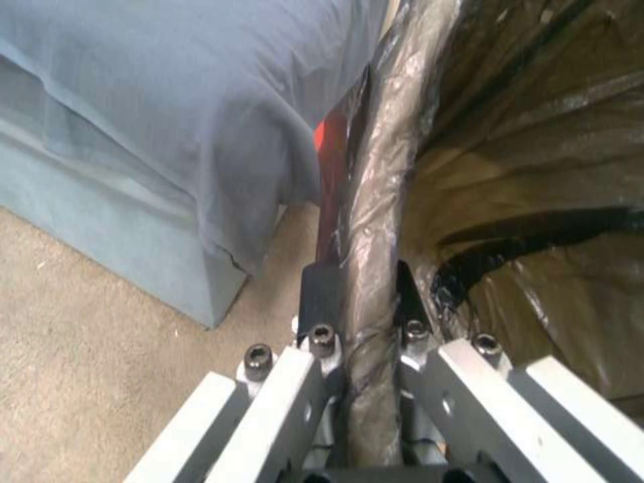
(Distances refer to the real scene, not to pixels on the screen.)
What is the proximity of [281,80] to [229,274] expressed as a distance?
0.25m

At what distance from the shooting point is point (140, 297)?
0.54 m

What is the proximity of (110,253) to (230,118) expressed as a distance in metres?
0.34

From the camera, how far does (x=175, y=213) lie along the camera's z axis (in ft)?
1.25

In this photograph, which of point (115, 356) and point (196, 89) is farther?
point (115, 356)

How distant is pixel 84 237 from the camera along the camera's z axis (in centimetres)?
51.5

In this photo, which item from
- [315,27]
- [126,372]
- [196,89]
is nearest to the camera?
[196,89]

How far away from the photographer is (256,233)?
0.36 meters

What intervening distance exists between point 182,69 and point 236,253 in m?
0.14

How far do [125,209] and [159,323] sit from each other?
0.530ft

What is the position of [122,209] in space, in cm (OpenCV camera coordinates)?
(-26.1, -3.4, 43.1)

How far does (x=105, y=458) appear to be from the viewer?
1.411 feet

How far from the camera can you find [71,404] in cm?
45.0

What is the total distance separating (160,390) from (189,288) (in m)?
0.12

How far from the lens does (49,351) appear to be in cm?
47.4

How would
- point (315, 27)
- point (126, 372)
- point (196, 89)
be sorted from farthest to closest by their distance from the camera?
point (126, 372), point (315, 27), point (196, 89)

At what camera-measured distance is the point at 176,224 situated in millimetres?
402

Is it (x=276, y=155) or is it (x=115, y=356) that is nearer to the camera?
(x=276, y=155)

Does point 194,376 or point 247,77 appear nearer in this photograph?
point 247,77

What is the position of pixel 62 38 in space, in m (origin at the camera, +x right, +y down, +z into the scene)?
(-0.231, -0.137, 0.292)

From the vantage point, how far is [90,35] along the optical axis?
11.46 inches

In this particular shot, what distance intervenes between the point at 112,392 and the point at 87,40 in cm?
35.3

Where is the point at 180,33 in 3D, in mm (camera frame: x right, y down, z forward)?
(-131, -147, 305)
